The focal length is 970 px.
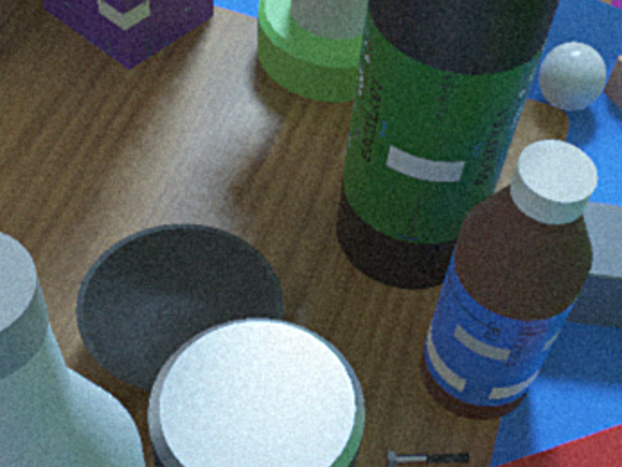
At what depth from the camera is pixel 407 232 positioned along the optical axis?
18.19 inches

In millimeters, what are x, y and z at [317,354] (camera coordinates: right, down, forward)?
(2, 43, 345)

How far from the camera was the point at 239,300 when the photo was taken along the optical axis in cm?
47.8

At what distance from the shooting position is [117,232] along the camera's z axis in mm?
509

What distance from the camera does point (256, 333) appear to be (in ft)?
1.144

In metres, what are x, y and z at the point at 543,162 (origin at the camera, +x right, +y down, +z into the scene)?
(0.086, -0.026, 0.355)

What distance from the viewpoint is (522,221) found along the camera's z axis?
0.361 meters

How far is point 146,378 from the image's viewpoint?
446 mm

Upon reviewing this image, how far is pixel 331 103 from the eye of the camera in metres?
0.577

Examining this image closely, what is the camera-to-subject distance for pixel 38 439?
0.243 metres

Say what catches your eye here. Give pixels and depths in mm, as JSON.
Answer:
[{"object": "ball", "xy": [572, 76], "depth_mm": 558}, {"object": "bottle", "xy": [511, 284], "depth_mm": 371}]
